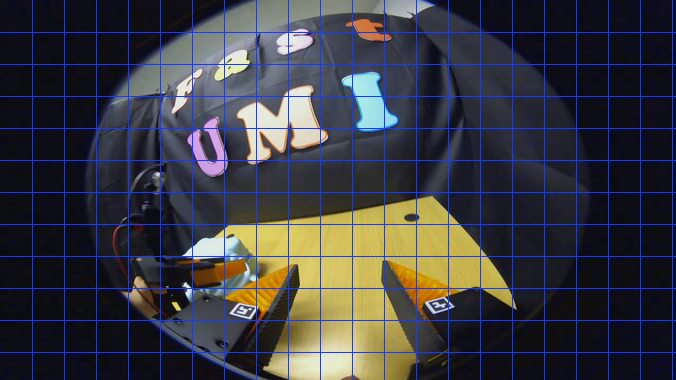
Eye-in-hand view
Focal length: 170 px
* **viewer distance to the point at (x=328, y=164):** 27 inches.
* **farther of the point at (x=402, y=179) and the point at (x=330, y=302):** The point at (x=402, y=179).
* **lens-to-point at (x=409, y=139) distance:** 25 inches.
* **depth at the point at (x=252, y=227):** 31 inches.
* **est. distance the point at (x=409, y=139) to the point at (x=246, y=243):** 34 inches.
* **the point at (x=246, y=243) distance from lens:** 26 inches.
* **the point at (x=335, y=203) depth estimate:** 30 inches.
